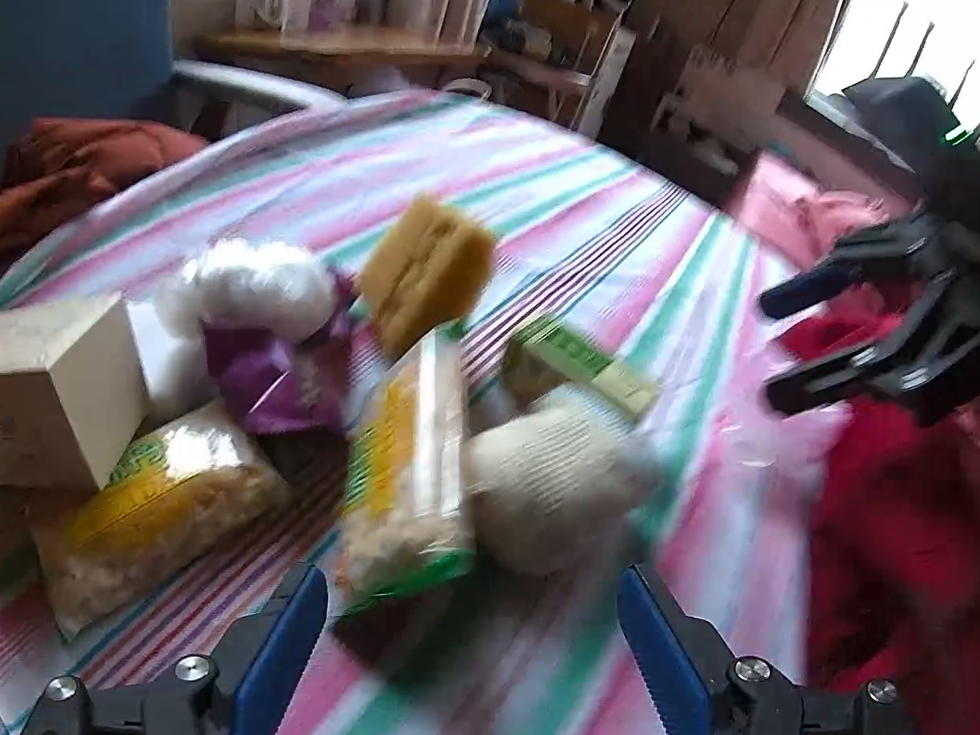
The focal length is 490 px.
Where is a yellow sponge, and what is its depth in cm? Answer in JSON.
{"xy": [428, 273], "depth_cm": 21.3}
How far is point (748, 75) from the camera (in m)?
1.801
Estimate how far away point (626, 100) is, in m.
2.010
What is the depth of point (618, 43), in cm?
147.7
